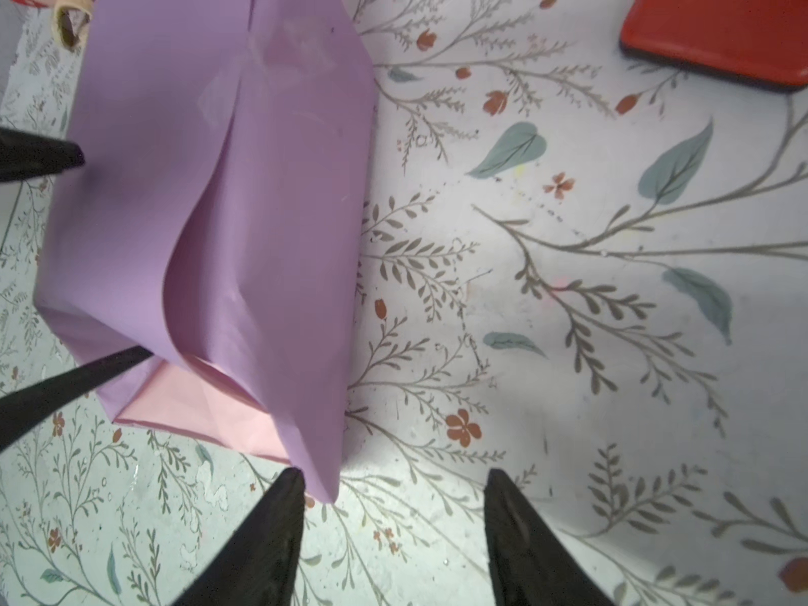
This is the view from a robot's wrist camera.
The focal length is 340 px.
**Question:** Operator question: how far should I jog the arm left/right and up/down to center on the red tape dispenser at (741,37)? In centimeters, please. Count left and up as positive.
**Answer:** (-11.2, 10.8)

**Question:** how much further forward from the fingertips to the red tape dispenser at (741,37)
In centimeters, please.
**Answer:** 6.8

